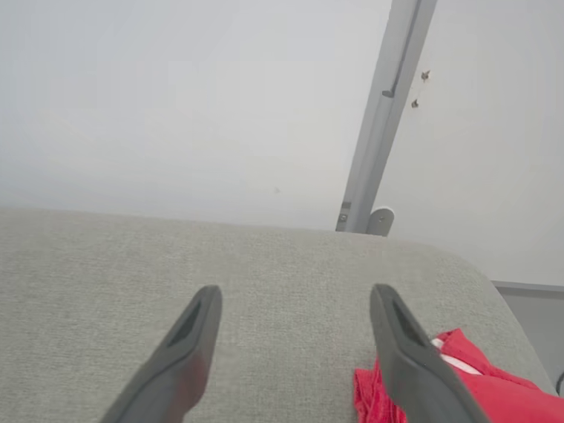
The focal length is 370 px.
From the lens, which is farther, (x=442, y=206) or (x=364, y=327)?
(x=442, y=206)

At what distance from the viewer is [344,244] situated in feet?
1.383

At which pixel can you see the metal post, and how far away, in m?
(387,92), 0.550 m

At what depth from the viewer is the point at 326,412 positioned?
255 mm

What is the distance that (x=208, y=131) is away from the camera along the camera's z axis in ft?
1.697

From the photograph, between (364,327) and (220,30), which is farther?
(220,30)

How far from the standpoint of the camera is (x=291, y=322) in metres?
0.316

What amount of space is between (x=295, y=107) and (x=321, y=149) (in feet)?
0.246

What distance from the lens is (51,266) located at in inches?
13.28

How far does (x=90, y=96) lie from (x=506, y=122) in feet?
2.042

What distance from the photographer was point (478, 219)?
72.4cm

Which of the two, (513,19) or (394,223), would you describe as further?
(394,223)

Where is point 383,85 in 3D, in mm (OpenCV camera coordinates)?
(147, -181, 544)

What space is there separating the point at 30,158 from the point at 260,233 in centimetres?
34.6

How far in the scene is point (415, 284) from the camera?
1.258ft

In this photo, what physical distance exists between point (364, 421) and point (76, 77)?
483mm

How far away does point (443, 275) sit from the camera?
406 millimetres

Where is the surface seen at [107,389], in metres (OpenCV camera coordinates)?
(-0.120, 0.123, 0.248)
